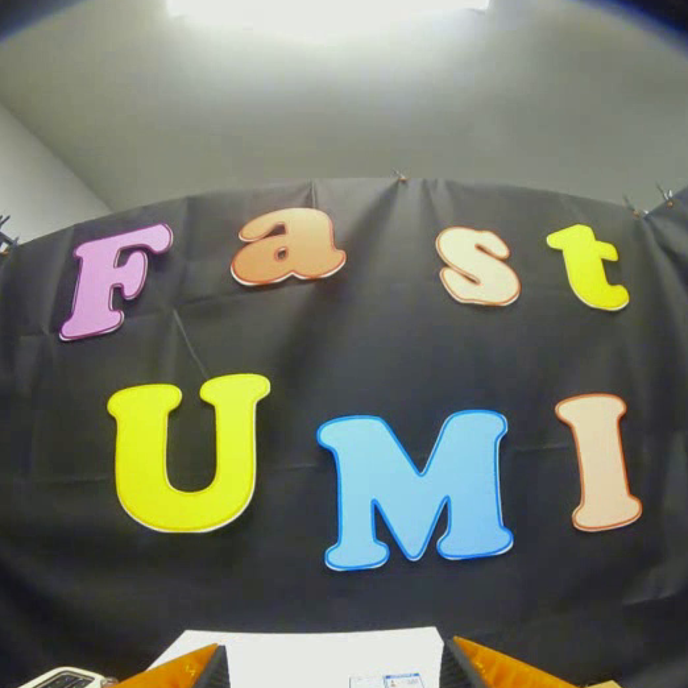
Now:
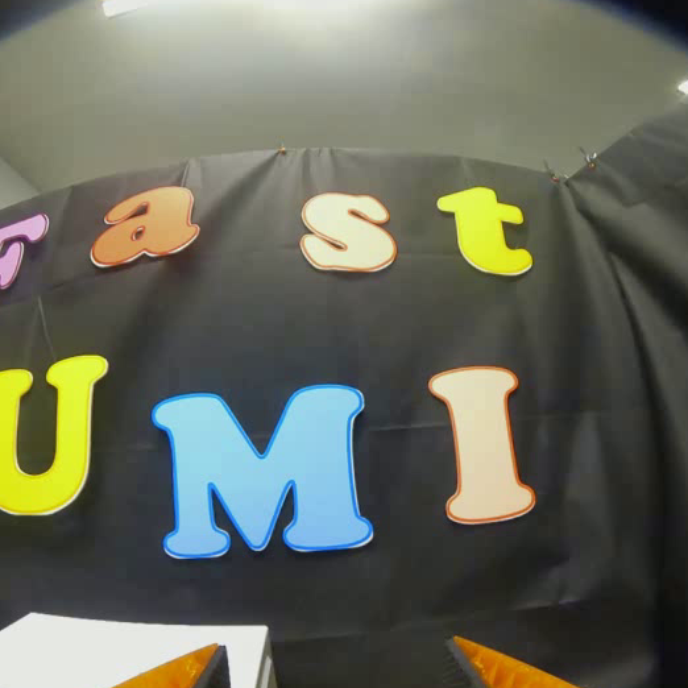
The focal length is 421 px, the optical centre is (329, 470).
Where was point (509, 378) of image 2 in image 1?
[620, 404]
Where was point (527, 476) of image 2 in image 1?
[635, 489]
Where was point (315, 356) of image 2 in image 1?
[458, 382]
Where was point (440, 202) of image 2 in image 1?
[549, 239]
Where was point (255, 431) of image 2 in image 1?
[414, 452]
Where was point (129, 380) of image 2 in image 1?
[285, 399]
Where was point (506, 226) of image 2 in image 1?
[605, 263]
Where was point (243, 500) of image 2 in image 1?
[402, 514]
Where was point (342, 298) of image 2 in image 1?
[478, 329]
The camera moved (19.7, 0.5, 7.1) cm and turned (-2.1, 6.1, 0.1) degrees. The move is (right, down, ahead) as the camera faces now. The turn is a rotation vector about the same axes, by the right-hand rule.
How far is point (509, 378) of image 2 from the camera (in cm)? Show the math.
Same point in image 1: (620, 404)
Lens distortion: too large to triangulate
Depth by eye ≈ 71.9 cm
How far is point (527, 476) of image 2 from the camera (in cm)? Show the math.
Same point in image 1: (635, 489)
Lens distortion: too large to triangulate
Depth by eye ≈ 71.6 cm
